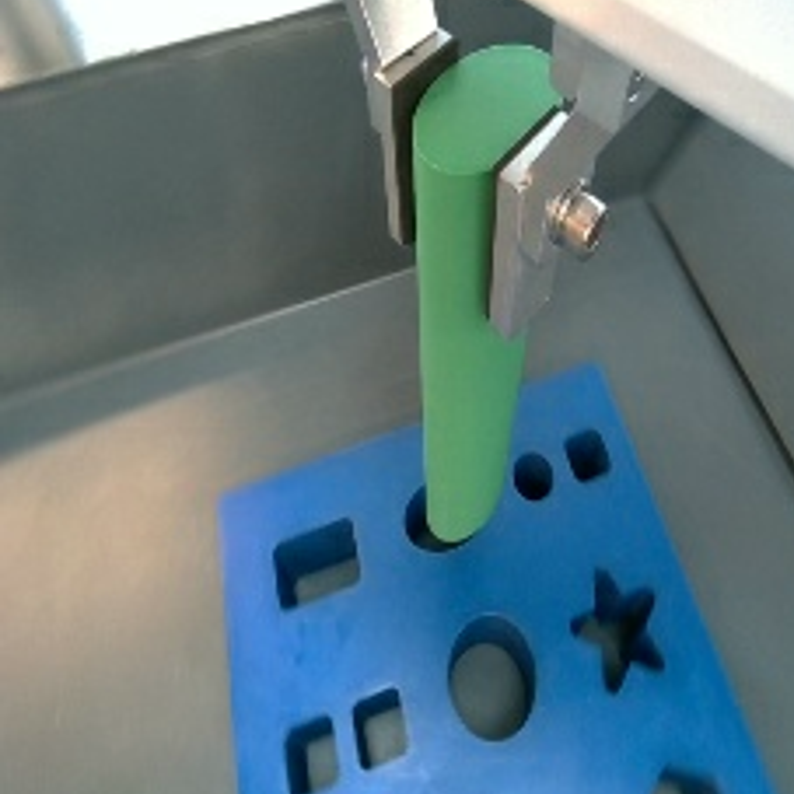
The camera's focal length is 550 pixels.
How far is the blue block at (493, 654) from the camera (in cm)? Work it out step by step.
Actual size ~ 22.7 cm
Endpoints: (234, 746), (686, 587)
Size in pixels = sqrt((686 - 234)**2 + (746 - 587)**2) = 479 px
Depth = focal length * actual size / size in pixels = 550 * 22.7 / 479 = 26.1 cm
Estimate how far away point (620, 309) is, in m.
0.409
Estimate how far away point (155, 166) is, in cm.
33.4
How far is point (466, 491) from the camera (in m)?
0.207
